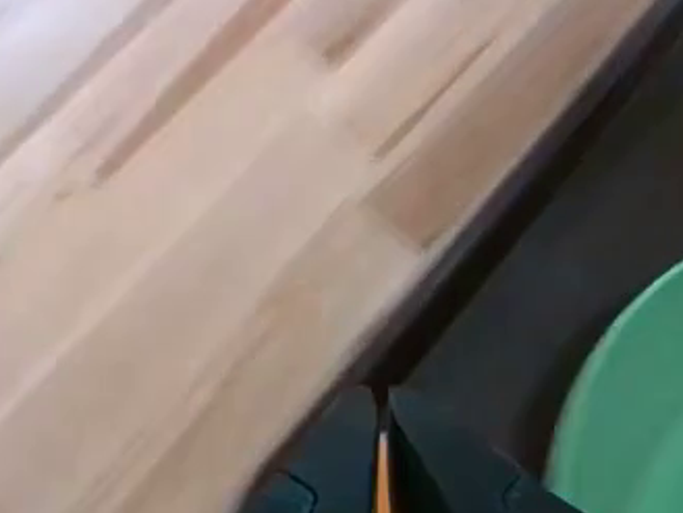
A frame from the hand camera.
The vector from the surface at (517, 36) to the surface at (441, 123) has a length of 6.3 centimeters.
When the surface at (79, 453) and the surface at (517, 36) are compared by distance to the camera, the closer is the surface at (79, 453).
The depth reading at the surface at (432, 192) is 31.5 centimeters.
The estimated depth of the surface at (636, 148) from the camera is 32.3 centimeters.
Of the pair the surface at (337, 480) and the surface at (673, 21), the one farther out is the surface at (673, 21).
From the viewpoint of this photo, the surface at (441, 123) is 32.6 centimeters away.
